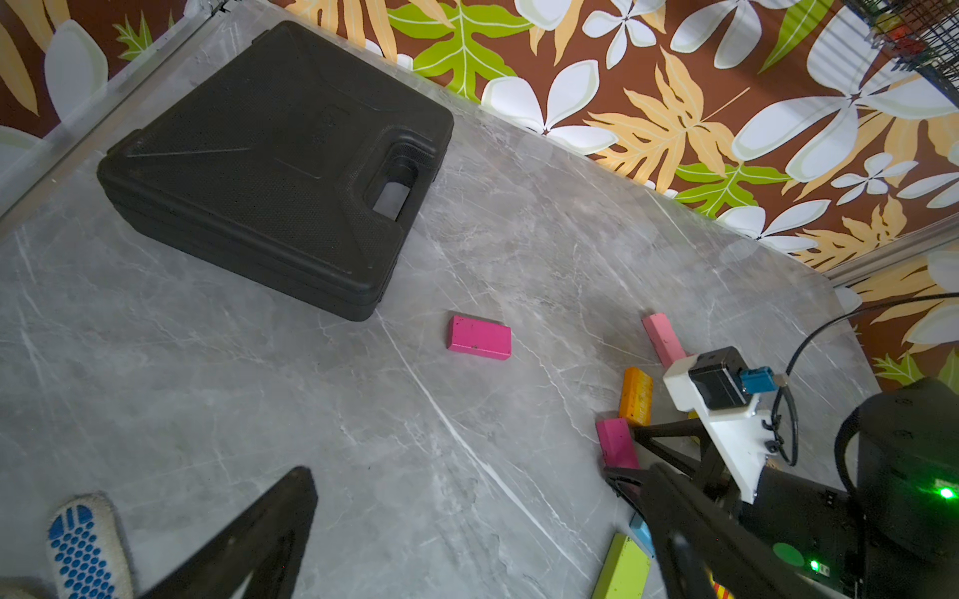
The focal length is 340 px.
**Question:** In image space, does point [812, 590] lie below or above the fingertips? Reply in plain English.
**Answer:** In the photo, point [812, 590] is below the fingertips.

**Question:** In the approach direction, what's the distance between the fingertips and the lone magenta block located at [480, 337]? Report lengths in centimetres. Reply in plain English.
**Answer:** In the gripper's forward direction, the gap from the tips to the lone magenta block located at [480, 337] measures 20.2 cm.

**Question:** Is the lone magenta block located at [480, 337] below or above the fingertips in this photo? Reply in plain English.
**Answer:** In the photo, the lone magenta block located at [480, 337] is above the fingertips.

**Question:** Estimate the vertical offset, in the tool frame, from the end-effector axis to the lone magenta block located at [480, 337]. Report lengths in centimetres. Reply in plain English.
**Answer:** The TCP, moving up or down in the gripper's own frame to center on the lone magenta block located at [480, 337], needs to go 8.7 cm down.

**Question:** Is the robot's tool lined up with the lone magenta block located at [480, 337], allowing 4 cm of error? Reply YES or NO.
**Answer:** NO

